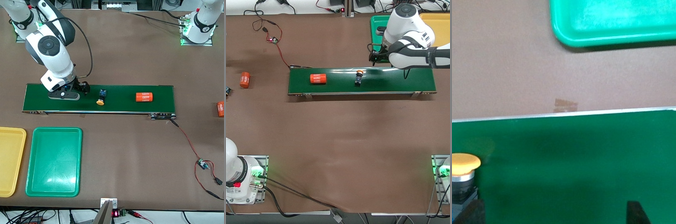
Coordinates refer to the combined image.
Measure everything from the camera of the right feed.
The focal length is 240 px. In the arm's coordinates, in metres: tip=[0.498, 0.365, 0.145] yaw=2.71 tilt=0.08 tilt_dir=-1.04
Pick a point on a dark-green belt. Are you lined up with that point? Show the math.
Dark-green belt: pixel (622, 156)
Where the gripper would land: (567, 172)
Gap right in the picture ≈ 0.055 m
Gap up in the picture ≈ 0.017 m
Picture right, in the arm's axes = (cos(yaw), sin(yaw)) = (cos(2.71), sin(2.71)) = (-0.908, 0.418)
Picture up, in the arm's axes = (-sin(yaw), cos(yaw)) = (-0.418, -0.908)
Move = gap right × picture right + gap up × picture up = 0.055 × (-0.908, 0.418) + 0.017 × (-0.418, -0.908) = (-0.057, 0.008) m
Target = tip + move = (0.498, 0.365) + (-0.057, 0.008) = (0.441, 0.373) m
Length of the move = √((-0.057)² + 0.008²) = 0.058 m
Lined up (within 0.02 m)? 0.058 ≥ 0.02, so no
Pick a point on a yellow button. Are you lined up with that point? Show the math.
Yellow button: pixel (457, 180)
Where the gripper would land: (567, 172)
Gap right in the picture ≈ -0.103 m
Gap up in the picture ≈ 0.000 m
Picture right, in the arm's axes = (cos(yaw), sin(yaw)) = (cos(2.71), sin(2.71)) = (-0.908, 0.418)
Picture up, in the arm's axes = (-sin(yaw), cos(yaw)) = (-0.418, -0.908)
Move = gap right × picture right + gap up × picture up = -0.103 × (-0.908, 0.418) + 0.000 × (-0.418, -0.908) = (0.094, -0.043) m
Target = tip + move = (0.498, 0.365) + (0.094, -0.043) = (0.592, 0.322) m
Length of the move = √(0.094² + (-0.043)²) = 0.103 m
Lined up (within 0.02 m)? 0.103 ≥ 0.02, so no
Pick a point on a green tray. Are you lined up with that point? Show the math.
Green tray: pixel (622, 38)
Where the gripper would land: (567, 172)
Gap right in the picture ≈ 0.061 m
Gap up in the picture ≈ 0.142 m
Picture right, in the arm's axes = (cos(yaw), sin(yaw)) = (cos(2.71), sin(2.71)) = (-0.908, 0.418)
Picture up, in the arm's axes = (-sin(yaw), cos(yaw)) = (-0.418, -0.908)
Move = gap right × picture right + gap up × picture up = 0.061 × (-0.908, 0.418) + 0.142 × (-0.418, -0.908) = (-0.115, -0.103) m
Target = tip + move = (0.498, 0.365) + (-0.115, -0.103) = (0.383, 0.262) m
Length of the move = √((-0.115)² + (-0.103)²) = 0.154 m
Lined up (within 0.02 m)? 0.154 ≥ 0.02, so no
